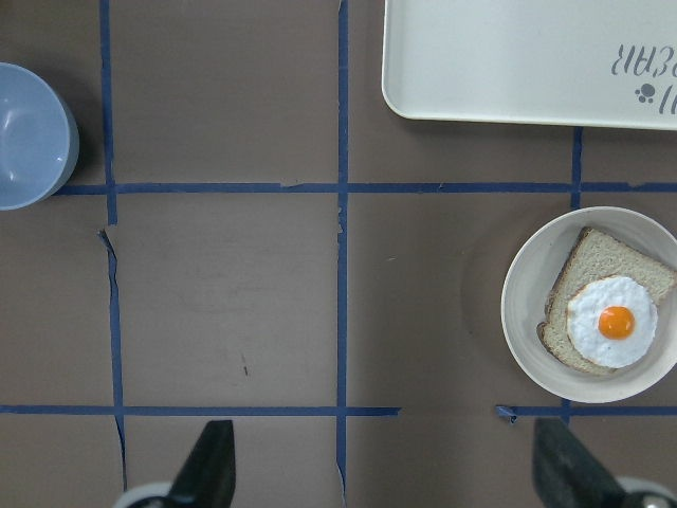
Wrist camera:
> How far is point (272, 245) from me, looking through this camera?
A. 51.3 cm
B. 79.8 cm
A. 51.3 cm
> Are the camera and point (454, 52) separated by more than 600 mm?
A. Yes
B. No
B. No
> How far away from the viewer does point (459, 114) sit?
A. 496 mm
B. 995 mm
A. 496 mm
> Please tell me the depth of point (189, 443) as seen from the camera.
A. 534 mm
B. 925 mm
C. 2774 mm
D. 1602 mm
A. 534 mm
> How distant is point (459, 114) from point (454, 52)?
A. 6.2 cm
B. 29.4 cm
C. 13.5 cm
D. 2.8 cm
A. 6.2 cm
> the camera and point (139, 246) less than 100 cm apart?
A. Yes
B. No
A. Yes
